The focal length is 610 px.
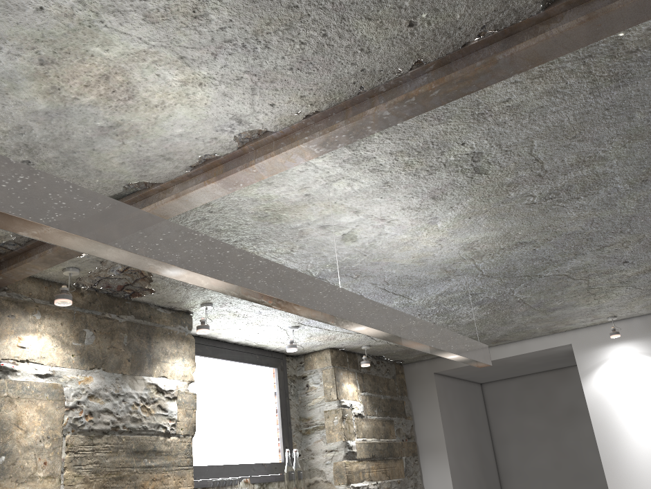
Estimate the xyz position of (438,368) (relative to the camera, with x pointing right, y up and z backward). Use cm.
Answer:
(108, -118, -590)

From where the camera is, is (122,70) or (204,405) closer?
(122,70)

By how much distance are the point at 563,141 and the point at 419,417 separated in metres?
4.21

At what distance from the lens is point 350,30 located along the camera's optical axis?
1523 millimetres

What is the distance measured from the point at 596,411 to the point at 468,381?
174 cm

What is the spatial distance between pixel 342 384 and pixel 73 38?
3929 mm

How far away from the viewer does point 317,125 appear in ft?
6.13

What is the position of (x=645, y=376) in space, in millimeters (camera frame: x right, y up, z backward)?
(2565, -1058, -4956)

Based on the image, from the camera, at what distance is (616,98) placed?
6.36ft

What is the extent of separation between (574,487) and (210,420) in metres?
4.11

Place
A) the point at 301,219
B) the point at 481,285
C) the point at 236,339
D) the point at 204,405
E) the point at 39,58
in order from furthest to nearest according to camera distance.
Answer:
the point at 236,339 → the point at 204,405 → the point at 481,285 → the point at 301,219 → the point at 39,58

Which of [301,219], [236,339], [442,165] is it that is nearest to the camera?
[442,165]

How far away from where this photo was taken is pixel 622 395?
16.4ft

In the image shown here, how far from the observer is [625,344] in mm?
5091

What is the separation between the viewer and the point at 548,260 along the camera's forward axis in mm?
3441

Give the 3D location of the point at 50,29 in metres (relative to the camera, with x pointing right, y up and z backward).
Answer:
(-0.64, 0.50, -1.41)

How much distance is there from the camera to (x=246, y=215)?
2471 millimetres

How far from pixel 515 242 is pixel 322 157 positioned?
55.7 inches

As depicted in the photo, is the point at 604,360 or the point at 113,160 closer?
the point at 113,160

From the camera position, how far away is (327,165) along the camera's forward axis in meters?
2.15

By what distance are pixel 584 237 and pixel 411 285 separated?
99 centimetres

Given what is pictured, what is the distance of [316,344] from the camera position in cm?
485

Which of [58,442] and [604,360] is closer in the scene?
[58,442]
